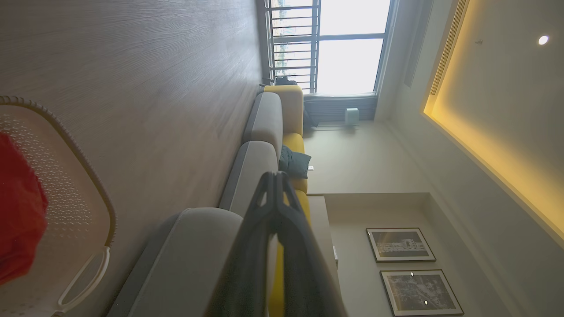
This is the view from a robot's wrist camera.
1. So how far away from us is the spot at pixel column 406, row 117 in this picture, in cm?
approximately 340.0cm
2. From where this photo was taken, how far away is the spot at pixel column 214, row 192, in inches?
approximately 51.9in
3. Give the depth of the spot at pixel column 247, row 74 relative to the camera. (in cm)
approximately 223.7cm
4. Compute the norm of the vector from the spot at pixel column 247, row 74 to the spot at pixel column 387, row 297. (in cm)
approximately 247.8cm
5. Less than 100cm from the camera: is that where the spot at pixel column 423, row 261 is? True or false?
false
